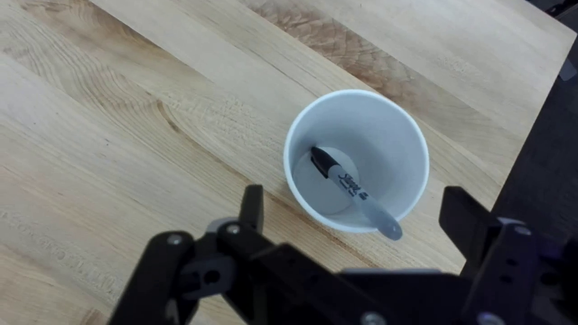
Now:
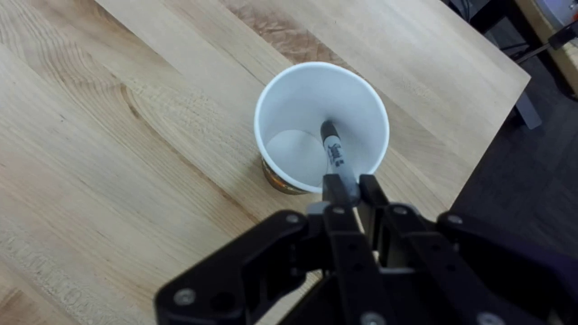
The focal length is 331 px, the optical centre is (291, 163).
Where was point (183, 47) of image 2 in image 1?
[211, 54]
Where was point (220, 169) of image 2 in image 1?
[264, 174]
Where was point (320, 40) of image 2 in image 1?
[347, 27]
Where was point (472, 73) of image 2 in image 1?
[512, 39]
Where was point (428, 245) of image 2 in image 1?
on the gripper
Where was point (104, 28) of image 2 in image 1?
[132, 46]
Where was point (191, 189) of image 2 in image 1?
[239, 197]
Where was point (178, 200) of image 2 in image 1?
[228, 209]
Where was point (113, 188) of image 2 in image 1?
[165, 204]
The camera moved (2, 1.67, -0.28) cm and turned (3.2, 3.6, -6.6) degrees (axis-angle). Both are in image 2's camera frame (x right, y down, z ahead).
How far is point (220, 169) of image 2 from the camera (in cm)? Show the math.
Match in image 1: (264, 174)
Lens distortion: small
Corrected for the turn = (264, 174) rotated by (-3.2, -3.6, 6.6) degrees = (241, 188)
Disparity in x = 241 - 220 = 21 px
Pixels from centre = 241 - 291 = -50 px
Depth = (focal length * move right - pixels from centre * move ahead) / disparity = (331 * 2 - (-50) * (-0.28)) / 21 = (662 - 14) / 21 = 648 / 21 = 30.9 cm
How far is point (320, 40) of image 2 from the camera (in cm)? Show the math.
Match in image 1: (347, 27)
Lens distortion: small
Corrected for the turn = (347, 27) rotated by (-3.2, -3.6, 6.6) degrees = (339, 55)
Disparity in x = 339 - 320 = 19 px
Pixels from centre = 339 - 291 = 48 px
Depth = (focal length * move right - pixels from centre * move ahead) / disparity = (331 * 2 - 48 * (-0.28)) / 19 = (662 - (-13.44)) / 19 = 675.44 / 19 = 35.5 cm
